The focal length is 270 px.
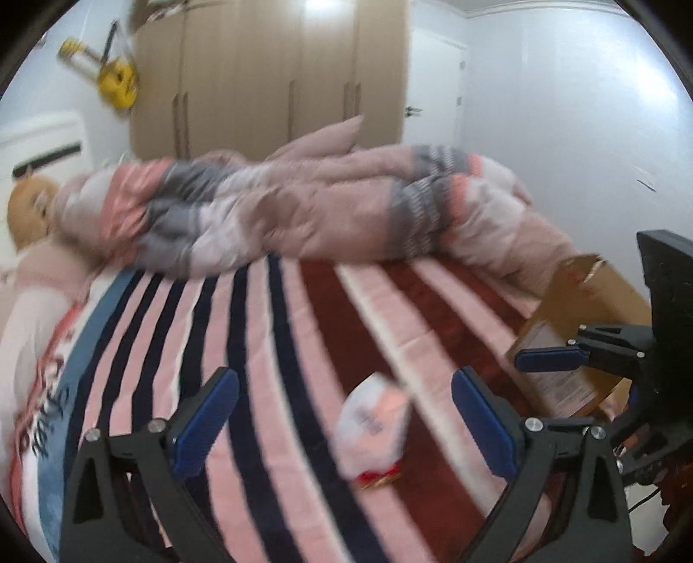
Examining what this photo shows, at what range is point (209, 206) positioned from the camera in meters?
0.512

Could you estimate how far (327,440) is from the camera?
24.9cm

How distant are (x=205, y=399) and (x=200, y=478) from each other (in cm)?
21.1

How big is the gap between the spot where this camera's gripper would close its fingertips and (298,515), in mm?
184

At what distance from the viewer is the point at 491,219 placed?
1.473ft

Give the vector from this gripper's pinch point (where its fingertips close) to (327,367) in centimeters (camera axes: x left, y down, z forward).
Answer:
(2.2, 6.0, 19.8)

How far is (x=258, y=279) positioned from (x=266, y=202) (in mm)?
172

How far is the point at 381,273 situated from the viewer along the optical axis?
0.511m

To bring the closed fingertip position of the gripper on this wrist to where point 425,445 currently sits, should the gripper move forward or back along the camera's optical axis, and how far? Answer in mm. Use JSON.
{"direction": "forward", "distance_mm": 112}

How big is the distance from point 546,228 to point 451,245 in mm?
224

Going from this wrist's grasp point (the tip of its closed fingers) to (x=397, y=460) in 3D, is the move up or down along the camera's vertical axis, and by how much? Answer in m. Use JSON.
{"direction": "down", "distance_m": 0.135}

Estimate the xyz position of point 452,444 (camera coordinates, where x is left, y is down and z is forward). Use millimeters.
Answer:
(-118, 167, 241)

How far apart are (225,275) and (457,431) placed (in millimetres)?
488

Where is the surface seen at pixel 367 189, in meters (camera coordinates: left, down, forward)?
(-0.046, -0.210, 0.509)

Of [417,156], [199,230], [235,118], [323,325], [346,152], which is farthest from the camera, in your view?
[235,118]

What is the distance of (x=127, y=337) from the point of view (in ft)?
1.079

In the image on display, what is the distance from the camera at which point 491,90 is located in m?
1.781

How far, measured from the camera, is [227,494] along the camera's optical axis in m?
0.185

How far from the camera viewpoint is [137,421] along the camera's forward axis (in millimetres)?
225

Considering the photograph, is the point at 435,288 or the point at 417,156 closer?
the point at 435,288

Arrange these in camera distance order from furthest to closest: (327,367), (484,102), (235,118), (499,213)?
(484,102) → (235,118) → (499,213) → (327,367)

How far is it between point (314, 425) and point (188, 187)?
594 millimetres

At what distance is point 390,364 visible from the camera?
0.332 metres

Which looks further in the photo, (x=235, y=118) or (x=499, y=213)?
(x=235, y=118)

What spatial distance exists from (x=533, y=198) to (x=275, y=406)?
98.38 inches

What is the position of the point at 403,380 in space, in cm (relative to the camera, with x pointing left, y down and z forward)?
(-7.1, 10.8, 31.1)

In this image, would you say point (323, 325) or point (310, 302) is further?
point (310, 302)
